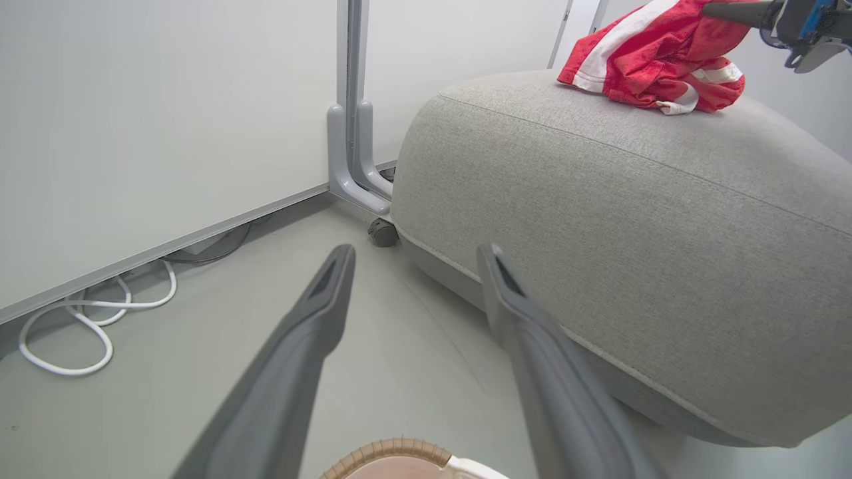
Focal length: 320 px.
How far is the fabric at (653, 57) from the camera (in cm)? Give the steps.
Physical size ≈ 16.9 cm
Opposite edges: (569, 57), (723, 57)
Apparent size = 723 - 569 = 154 px
Depth = focal length · physical size / apparent size = 320 · 16.9 / 154 = 35.1 cm
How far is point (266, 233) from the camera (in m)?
0.66
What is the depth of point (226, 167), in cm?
50.5
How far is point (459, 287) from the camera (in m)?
0.51
